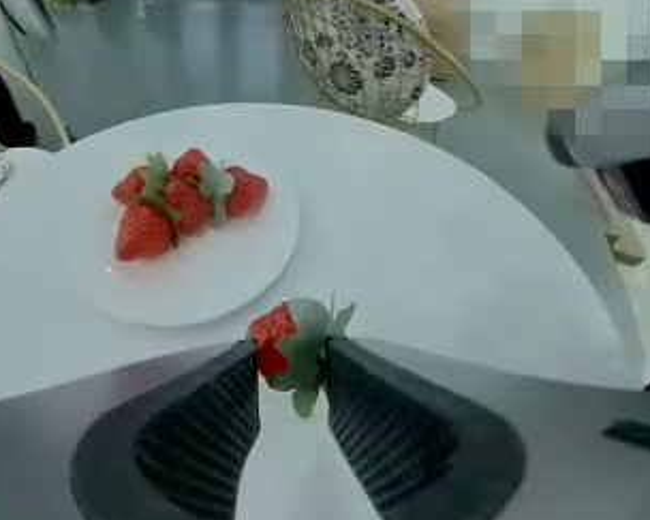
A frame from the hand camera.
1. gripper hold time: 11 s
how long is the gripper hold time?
11 seconds
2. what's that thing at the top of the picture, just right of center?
Chair with a patterned cushion
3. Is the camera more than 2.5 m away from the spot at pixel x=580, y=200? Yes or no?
No
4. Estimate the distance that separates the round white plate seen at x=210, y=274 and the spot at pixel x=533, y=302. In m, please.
Just about 0.217 m.
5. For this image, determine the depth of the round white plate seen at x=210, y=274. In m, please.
Roughly 0.178 m.
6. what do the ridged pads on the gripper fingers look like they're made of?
They look like black rubber or soft plastic.
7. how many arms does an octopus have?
An octopus has eight arms.
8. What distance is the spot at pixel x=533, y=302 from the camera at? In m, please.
Somewhere near 0.219 m.
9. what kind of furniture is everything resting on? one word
Table
